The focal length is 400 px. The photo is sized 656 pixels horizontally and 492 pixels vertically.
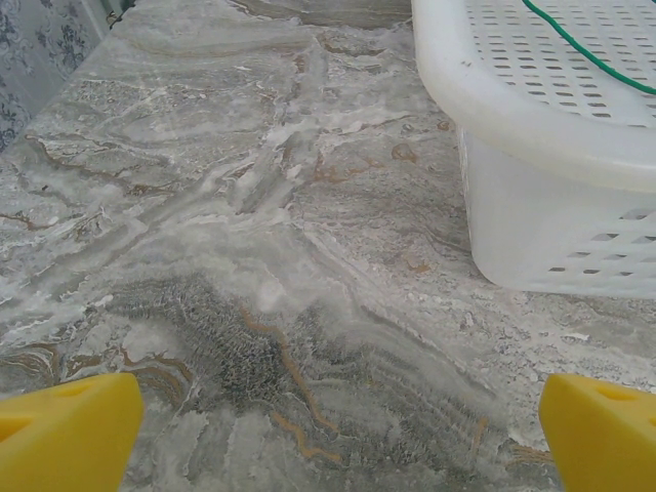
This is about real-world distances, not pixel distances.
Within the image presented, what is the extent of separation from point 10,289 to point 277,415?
0.137m

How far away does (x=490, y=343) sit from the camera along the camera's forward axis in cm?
15.6

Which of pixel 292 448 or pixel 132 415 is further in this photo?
pixel 292 448

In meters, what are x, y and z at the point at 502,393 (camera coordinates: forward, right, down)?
(0.145, 0.062, 0.053)

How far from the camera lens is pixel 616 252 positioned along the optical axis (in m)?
0.116

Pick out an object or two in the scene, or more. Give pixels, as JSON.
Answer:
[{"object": "green cable", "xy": [588, 54]}]

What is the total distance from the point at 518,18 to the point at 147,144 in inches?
10.77

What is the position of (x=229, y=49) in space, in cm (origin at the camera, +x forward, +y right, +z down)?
(29.5, -7.7, -14.5)

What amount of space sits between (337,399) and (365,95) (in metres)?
0.187

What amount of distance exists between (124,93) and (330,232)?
0.185 metres

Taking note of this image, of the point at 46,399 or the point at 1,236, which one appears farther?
the point at 1,236

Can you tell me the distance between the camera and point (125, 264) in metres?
0.185

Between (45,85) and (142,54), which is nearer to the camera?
(142,54)

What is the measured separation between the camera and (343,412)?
143mm

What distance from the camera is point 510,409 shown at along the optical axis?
5.57 inches

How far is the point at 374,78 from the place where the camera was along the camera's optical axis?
265 millimetres

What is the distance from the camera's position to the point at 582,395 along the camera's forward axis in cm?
7.8

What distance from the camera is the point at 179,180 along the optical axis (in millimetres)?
216
